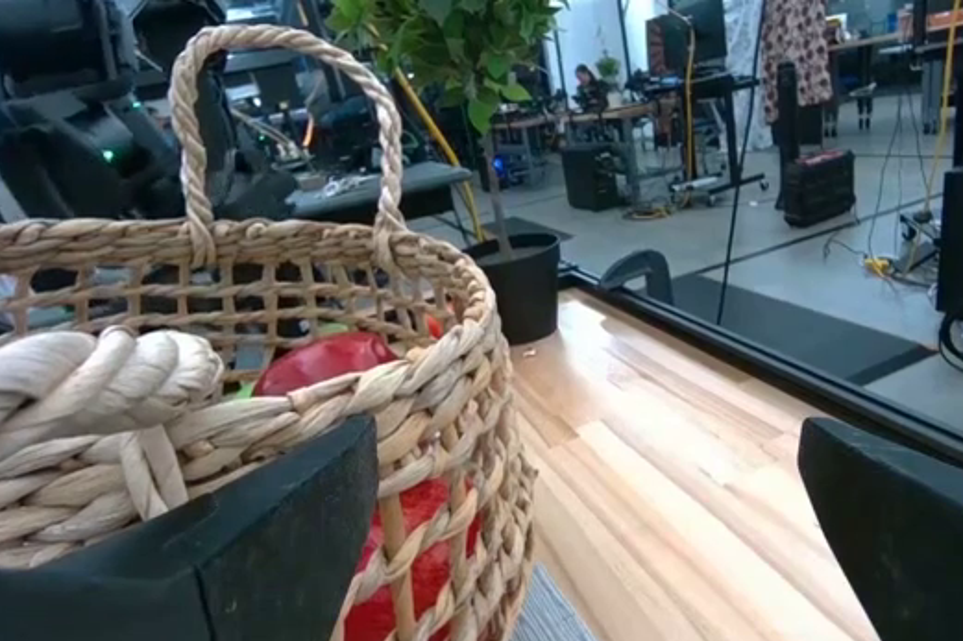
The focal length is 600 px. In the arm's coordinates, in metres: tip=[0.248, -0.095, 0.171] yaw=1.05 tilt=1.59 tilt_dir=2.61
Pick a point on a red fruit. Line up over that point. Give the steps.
Red fruit: at (372, 616)
Spot straight below the gripper: below the picture
Offset right in the picture ≈ -0.063 m
Offset up in the picture ≈ 0.021 m
Picture right, in the arm's axes = (cos(yaw), sin(yaw)) = (cos(1.05), sin(1.05)) = (0.498, 0.867)
Picture up, in the arm's axes = (-sin(yaw), cos(yaw)) = (-0.867, 0.498)
Move = offset right × picture right + offset up × picture up = -0.063 × (0.498, 0.867) + 0.021 × (-0.867, 0.498) = (-0.050, -0.044) m
Goal = tip + move = (0.248, -0.095) + (-0.050, -0.044) = (0.198, -0.139) m
Distance to move = √((-0.050)² + (-0.044)²) = 0.067 m
Already lined up (within 0.02 m)? 0.067 ≥ 0.02, so no
